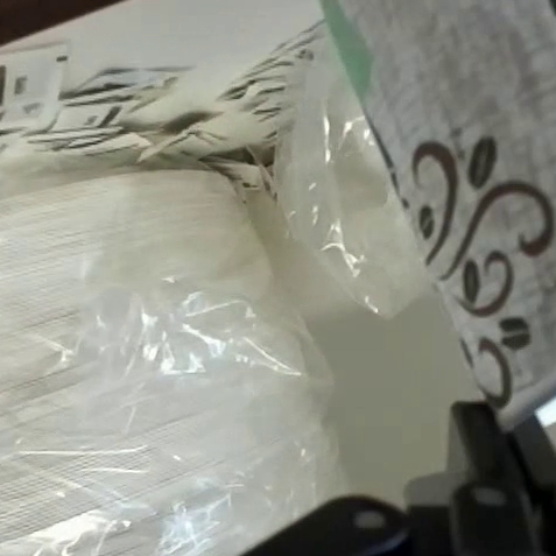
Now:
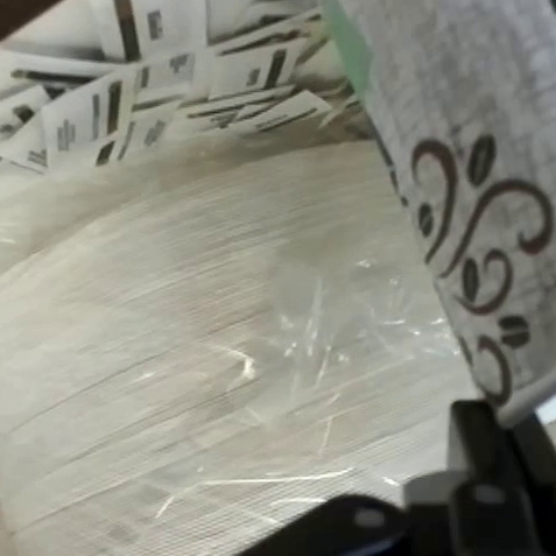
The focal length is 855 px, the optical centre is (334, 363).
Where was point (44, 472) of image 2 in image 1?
out of view
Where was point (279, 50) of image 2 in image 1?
[115, 106]
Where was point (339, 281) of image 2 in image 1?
[147, 292]
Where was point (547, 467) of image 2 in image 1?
on the gripper
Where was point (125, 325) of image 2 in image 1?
out of view
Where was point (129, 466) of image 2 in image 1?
out of view
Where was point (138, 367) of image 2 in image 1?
out of view
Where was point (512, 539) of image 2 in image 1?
on the gripper
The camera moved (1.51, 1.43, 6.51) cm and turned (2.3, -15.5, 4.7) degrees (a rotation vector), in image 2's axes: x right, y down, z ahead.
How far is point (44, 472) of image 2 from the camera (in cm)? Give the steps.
Match in image 1: out of view, so can't triangulate
Depth ≈ 28.2 cm
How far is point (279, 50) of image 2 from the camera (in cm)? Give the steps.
Match in image 1: (115, 106)
Lens distortion: small
With the camera's turn undone = (115, 106) rotated by (-2.3, 15.5, -4.7) degrees = (334, 160)
Parallax in y = 160 - 50 = 110 px
Pixels from centre = 160 - 363 = -203 px
Depth = (focal length * move down - pixels from centre * move ahead) / parallax = (855 * 1.43 - (-203) * 6.51) / 110 = (1222.65 - (-1321.53)) / 110 = 2544.18 / 110 = 23.1 cm
